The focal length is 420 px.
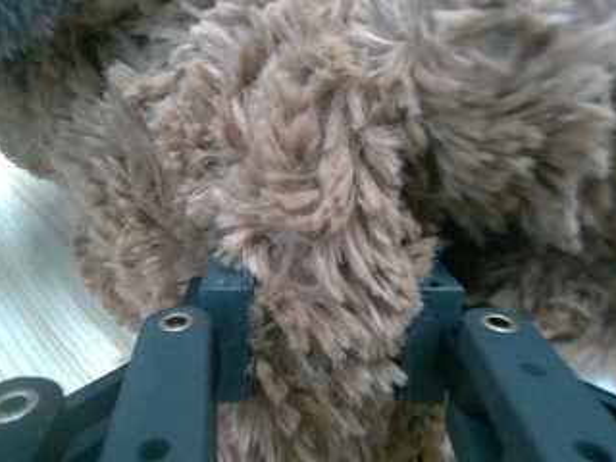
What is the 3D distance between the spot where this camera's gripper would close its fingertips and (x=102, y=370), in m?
0.093

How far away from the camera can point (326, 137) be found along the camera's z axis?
7.1 cm

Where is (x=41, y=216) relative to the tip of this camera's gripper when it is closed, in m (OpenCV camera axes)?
(-0.143, -0.014, 0.100)

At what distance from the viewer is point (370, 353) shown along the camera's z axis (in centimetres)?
7.4

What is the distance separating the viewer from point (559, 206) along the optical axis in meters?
0.075

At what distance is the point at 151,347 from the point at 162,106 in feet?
0.154

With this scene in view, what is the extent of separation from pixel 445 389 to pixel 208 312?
0.151ft

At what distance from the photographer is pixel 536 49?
0.214 feet

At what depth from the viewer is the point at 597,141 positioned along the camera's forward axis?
0.221ft

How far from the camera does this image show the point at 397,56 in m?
0.069

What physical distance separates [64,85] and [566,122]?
0.115 metres

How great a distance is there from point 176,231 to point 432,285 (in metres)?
0.054

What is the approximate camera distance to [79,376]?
145 mm

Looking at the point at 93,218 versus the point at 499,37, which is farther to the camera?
the point at 93,218

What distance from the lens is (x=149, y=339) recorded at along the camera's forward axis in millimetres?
63

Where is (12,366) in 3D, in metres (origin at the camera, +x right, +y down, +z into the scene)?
(-0.112, 0.052, 0.150)

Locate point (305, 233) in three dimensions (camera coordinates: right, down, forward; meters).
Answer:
(-0.001, 0.000, 0.070)

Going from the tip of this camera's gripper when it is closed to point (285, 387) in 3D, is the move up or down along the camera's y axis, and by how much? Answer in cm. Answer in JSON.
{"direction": "down", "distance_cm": 2.2}

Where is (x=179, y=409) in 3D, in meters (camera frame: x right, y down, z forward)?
(-0.016, 0.022, 0.050)

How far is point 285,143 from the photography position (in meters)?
0.071

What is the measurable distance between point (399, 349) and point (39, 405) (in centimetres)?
5.7

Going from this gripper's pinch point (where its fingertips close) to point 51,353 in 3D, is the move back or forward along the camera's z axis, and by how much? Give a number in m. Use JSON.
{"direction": "forward", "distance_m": 0.040}

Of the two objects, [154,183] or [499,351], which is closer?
[499,351]

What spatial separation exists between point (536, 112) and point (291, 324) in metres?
0.051

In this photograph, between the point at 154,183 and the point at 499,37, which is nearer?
the point at 499,37
